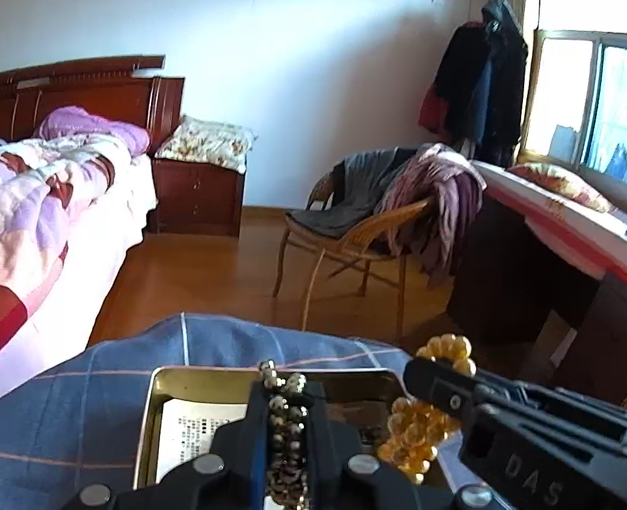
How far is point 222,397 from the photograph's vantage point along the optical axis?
0.270 m

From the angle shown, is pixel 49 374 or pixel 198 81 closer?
pixel 49 374

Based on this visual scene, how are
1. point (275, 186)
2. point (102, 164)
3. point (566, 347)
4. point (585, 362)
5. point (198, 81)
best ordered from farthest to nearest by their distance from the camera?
point (275, 186), point (198, 81), point (566, 347), point (102, 164), point (585, 362)

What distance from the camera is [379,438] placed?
0.874ft

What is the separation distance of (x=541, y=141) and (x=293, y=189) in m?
1.912

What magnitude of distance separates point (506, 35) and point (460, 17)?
61.8 cm

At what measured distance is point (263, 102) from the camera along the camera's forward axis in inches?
83.80

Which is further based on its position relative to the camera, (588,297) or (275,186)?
(275,186)

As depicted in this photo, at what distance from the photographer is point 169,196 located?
1880mm

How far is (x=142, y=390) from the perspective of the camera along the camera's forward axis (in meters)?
0.262

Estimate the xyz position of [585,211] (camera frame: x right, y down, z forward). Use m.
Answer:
(0.962, -0.187, 1.036)

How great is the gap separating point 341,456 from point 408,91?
2.607 meters

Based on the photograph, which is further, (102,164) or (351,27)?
(351,27)

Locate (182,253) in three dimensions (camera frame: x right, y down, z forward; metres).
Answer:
(-0.668, -0.015, 1.800)

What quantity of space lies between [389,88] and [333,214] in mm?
1378

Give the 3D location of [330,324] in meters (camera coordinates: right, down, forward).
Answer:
(0.067, 0.277, 1.454)

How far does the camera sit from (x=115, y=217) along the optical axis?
1.170 m

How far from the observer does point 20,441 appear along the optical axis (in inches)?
6.99

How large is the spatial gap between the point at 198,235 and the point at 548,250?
1792 mm

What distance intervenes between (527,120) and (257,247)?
208.5 cm

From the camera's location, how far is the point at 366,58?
2161 mm

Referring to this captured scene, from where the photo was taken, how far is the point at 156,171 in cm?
180.8

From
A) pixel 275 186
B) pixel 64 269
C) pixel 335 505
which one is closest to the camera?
pixel 335 505
